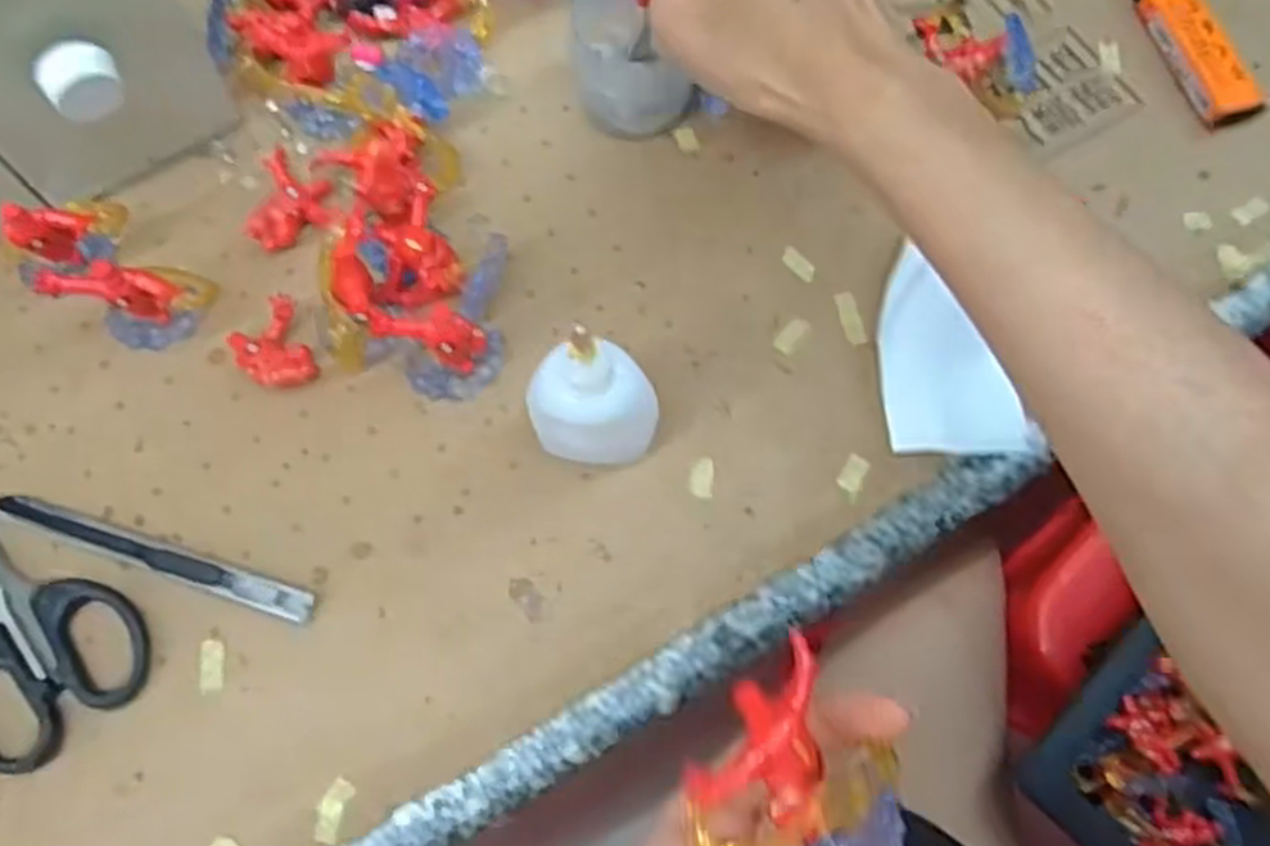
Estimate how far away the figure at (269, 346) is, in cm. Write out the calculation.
Endpoints: (274, 296), (310, 383)
True size ≈ 3.6 cm
Apparent size = sqrt((310 - 274)^2 + (383 - 296)^2) = 94 px
Focal length ≈ 1000 px
Depth = focal length * true size / apparent size = 1000 * 3.6 / 94 = 38.3 cm
